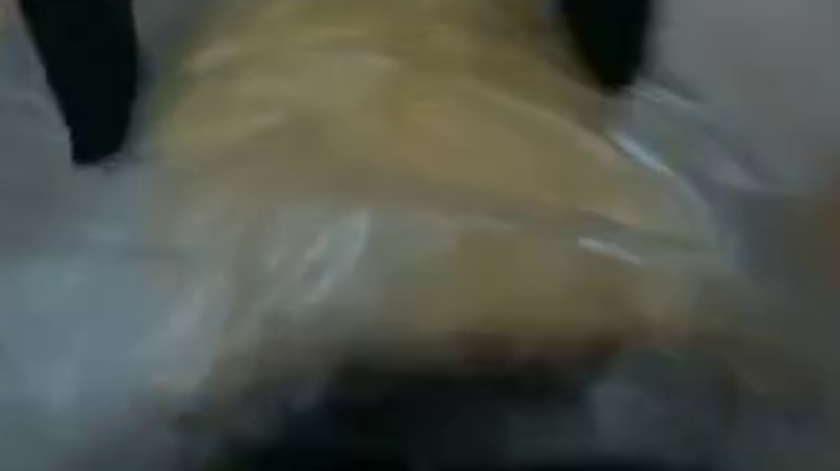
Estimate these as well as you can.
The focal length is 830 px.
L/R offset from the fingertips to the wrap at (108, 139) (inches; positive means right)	-2
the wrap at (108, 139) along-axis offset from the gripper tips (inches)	1
